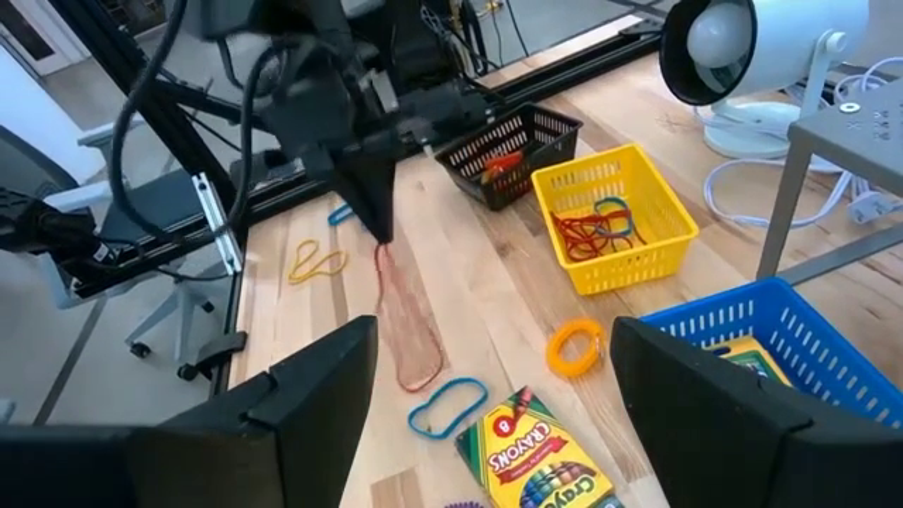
To line the gripper up with the blue basket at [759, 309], it needs to move 208 millimetres to the right.
The gap between the jaw tips and the yellow tray at [613, 174] is about 430 millimetres.
The gripper's remaining advance to be level with the blue basket is 193 millimetres.
